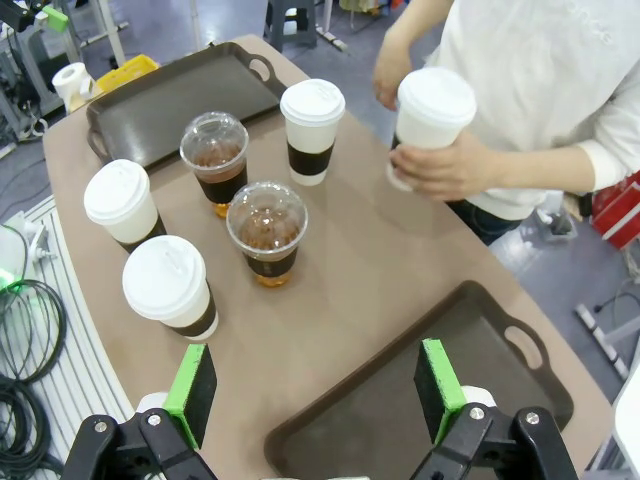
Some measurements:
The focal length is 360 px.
The camera sees point <185, 395> at a depth of 3.9 inches.
Subtracting the depth of point <579, 367> from that of point <34, 86> gives 41.9 inches.
The picture puts point <410, 122> at a depth of 15.0 inches.
